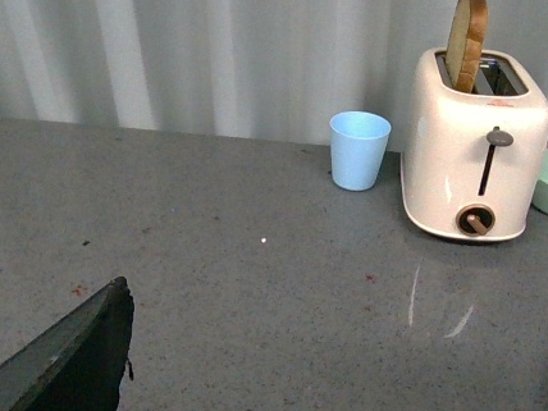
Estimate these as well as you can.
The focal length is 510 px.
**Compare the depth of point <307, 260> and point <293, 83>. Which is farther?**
point <293, 83>

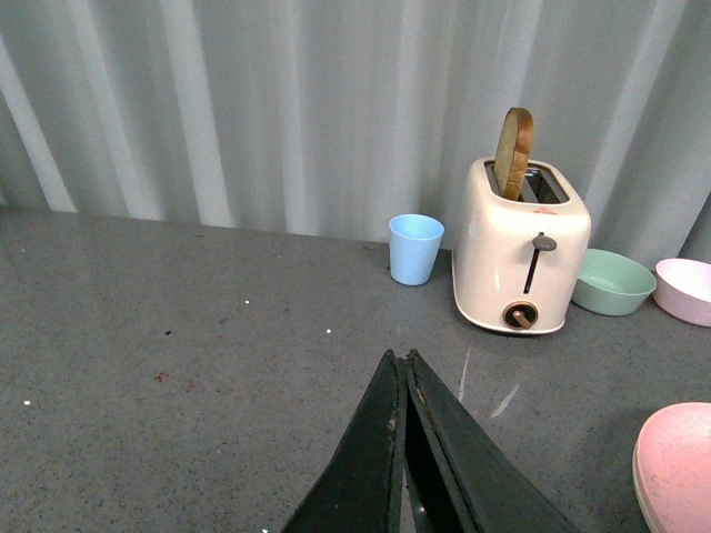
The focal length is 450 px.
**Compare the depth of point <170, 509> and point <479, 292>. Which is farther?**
point <479, 292>

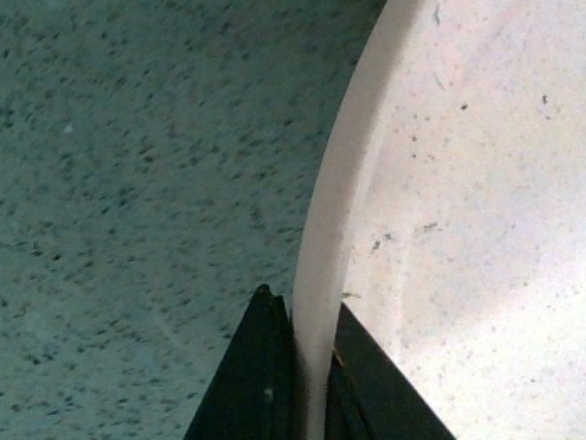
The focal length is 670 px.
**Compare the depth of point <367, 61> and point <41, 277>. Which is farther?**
point <41, 277>

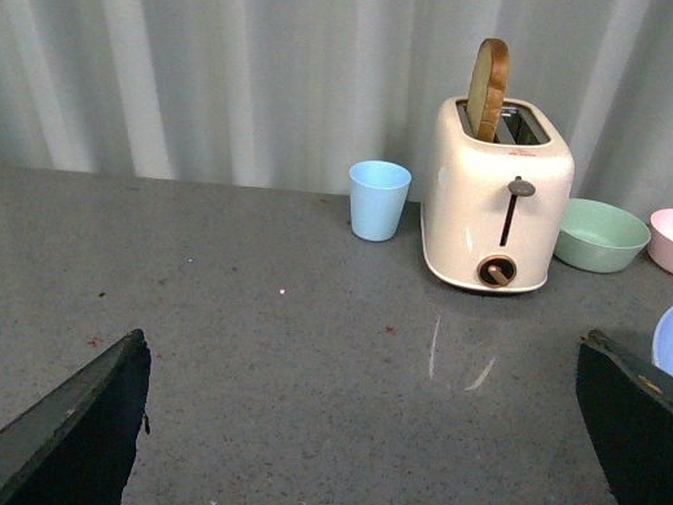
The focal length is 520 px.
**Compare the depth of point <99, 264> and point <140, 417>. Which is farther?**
point <99, 264>

